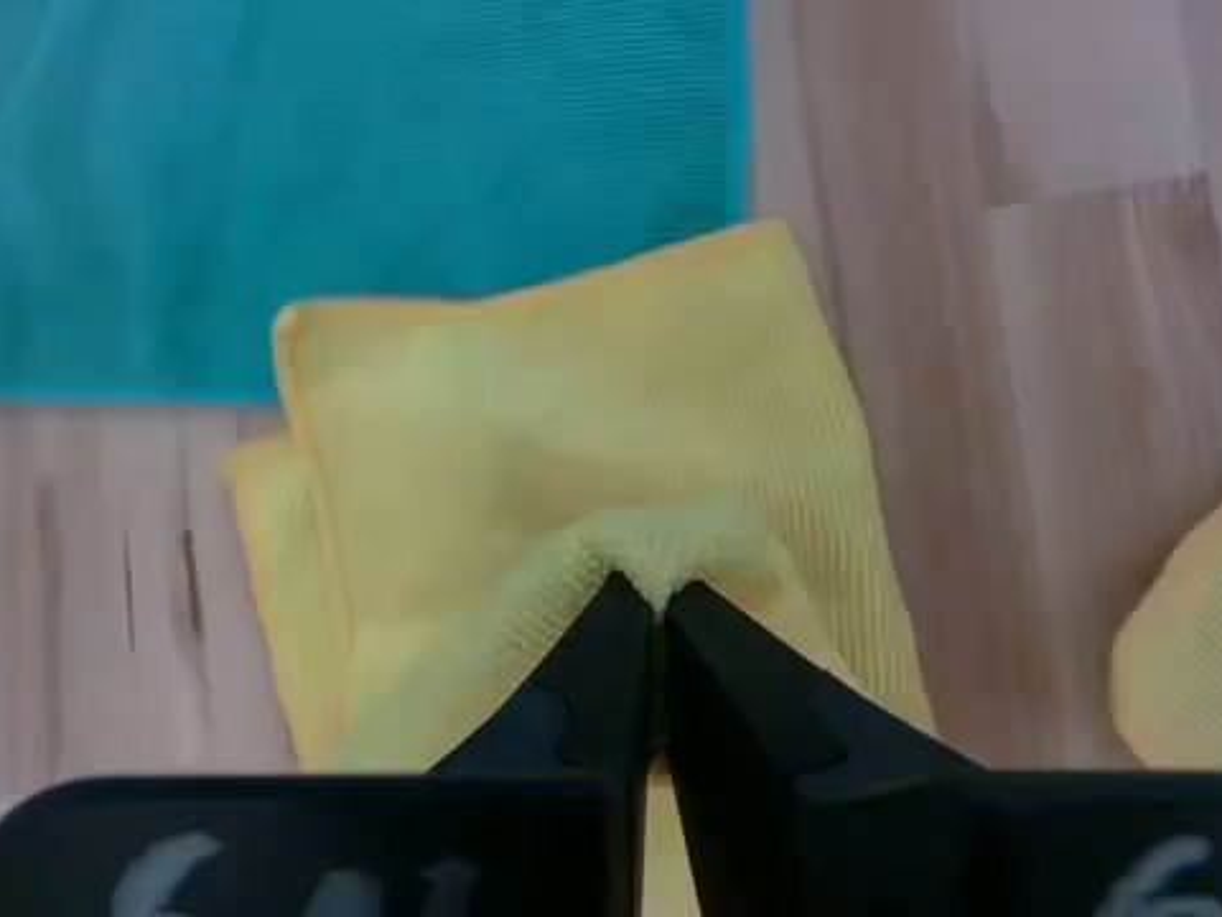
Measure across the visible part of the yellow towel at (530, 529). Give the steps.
Real size ≈ 15.4 cm
Edge pixels: (253, 577), (870, 471)
Apparent size = sqrt((870 - 253)^2 + (577 - 471)^2) = 626 px
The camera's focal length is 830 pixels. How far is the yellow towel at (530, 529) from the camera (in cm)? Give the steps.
Depth = focal length * real size / apparent size = 830 * 15.4 / 626 = 20.4 cm
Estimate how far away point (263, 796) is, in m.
0.035
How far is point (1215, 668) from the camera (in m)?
0.163
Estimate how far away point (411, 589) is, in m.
0.199
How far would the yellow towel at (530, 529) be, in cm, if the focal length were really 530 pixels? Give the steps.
Depth = focal length * real size / apparent size = 530 * 15.4 / 626 = 13.0 cm
